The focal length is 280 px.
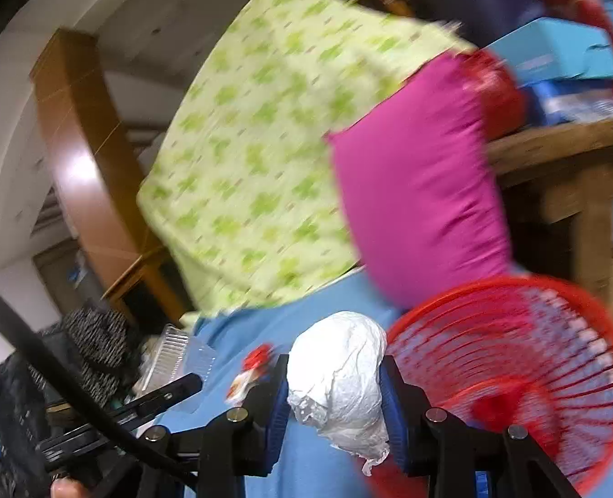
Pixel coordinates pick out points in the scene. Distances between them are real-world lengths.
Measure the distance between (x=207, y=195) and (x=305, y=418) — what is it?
121.3 centimetres

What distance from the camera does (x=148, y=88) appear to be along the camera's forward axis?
2.45m

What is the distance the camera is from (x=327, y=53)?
668 mm

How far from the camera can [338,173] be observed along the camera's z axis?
1.683 ft

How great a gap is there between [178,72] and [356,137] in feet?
11.83

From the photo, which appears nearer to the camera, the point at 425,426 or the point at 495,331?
the point at 425,426

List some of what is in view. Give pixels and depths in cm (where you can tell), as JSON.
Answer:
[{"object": "red slatted basket", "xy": [533, 367], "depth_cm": 20.8}, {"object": "cluttered wooden shelf", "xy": [601, 140]}, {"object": "crumpled white wad", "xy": [337, 376], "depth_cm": 9.3}, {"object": "magenta pillow", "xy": [419, 204], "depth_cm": 30.8}]

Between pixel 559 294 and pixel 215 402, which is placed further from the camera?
pixel 215 402

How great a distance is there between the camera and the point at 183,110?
1137 mm

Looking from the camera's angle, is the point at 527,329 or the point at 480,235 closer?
the point at 527,329

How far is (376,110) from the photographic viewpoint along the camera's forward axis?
374 millimetres

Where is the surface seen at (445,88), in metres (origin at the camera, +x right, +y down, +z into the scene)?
(0.135, -0.171, 0.226)

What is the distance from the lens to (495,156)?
10.91 inches

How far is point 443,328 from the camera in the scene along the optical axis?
10.48 inches

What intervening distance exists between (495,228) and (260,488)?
0.47 metres

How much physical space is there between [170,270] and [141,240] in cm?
21.3

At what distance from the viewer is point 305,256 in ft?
3.37

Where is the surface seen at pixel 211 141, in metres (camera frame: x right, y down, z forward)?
(-0.425, -0.489, 1.135)
